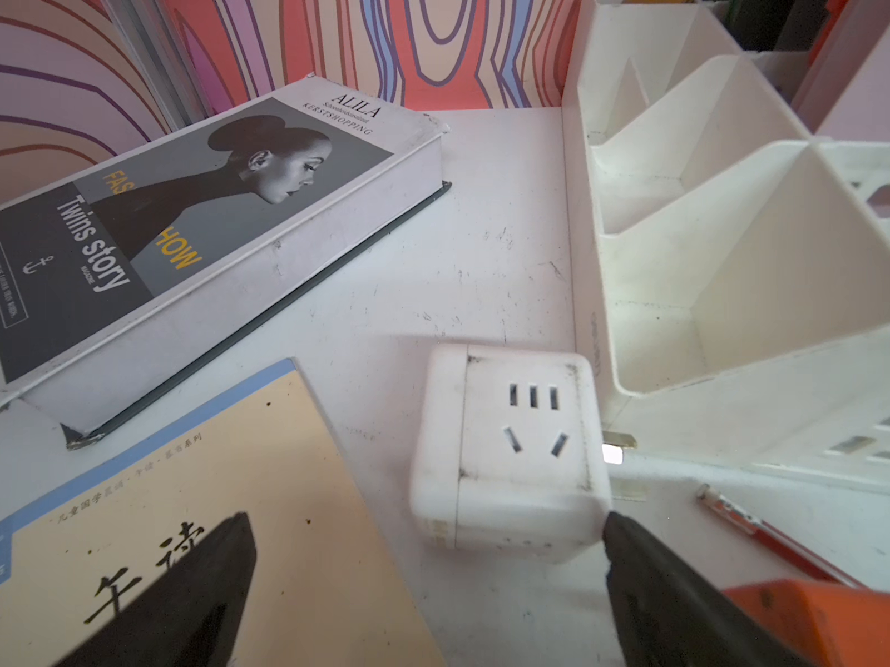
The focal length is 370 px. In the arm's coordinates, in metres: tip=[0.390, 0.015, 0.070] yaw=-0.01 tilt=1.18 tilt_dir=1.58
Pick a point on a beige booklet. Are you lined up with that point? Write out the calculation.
Beige booklet: at (30, 587)
Spot straight below the gripper: (432, 580)
Error right in the image ~ -0.160 m
Error up in the image ~ 0.000 m
Image right, in the arm's axes = (cos(yaw), sin(yaw)) = (cos(-0.01), sin(-0.01)) = (1.000, -0.010)
Image up, in the arm's axes = (-sin(yaw), cos(yaw)) = (0.010, 1.000)
Move = error right * image right + error up * image up = -0.160 * (1.000, -0.010) + 0.000 * (0.010, 1.000) = (-0.160, 0.002) m
Goal = tip + move = (0.390, 0.015) + (-0.160, 0.002) = (0.230, 0.017) m
Distance to move = sqrt((-0.160)**2 + 0.002**2) = 0.160 m
Lined up (within 0.02 m)? 0.160 >= 0.02, so no
